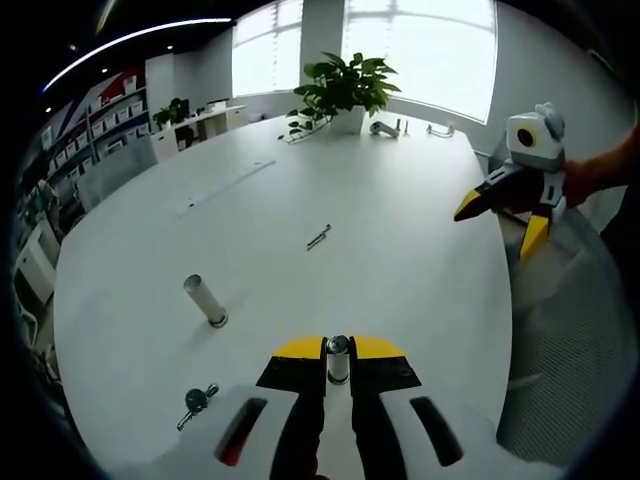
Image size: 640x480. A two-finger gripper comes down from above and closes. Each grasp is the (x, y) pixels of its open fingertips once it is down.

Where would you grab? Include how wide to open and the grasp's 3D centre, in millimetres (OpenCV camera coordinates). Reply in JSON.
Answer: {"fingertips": [[190, 299], [222, 303]], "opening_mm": 40, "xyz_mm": [-126, 57, 173]}

